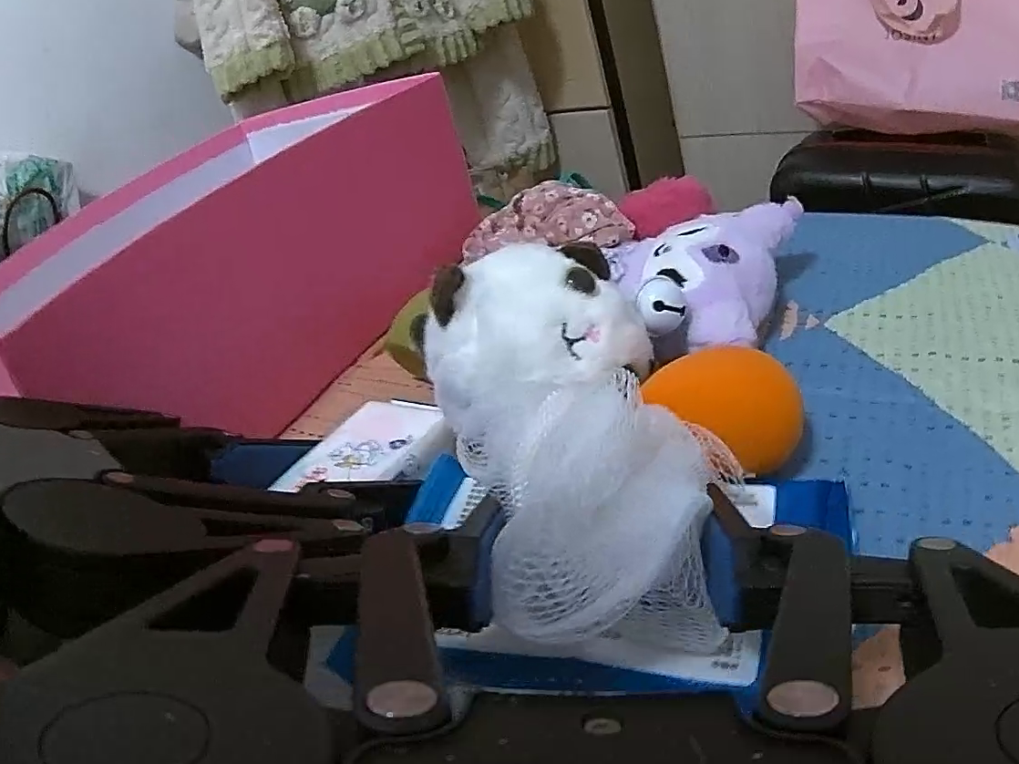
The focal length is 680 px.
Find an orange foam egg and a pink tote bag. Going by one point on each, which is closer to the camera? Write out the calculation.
Orange foam egg: at (726, 398), depth: about 18.0 cm
Pink tote bag: at (918, 29), depth: about 70.2 cm
Comparison: 18.0 < 70.2
Closer to the camera: orange foam egg
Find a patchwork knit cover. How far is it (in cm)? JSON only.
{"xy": [959, 376], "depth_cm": 22.0}
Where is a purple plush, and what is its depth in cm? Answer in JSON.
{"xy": [717, 280], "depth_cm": 24.5}
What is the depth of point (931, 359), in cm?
23.1
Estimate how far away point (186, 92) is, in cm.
125.3
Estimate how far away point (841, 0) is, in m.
0.745
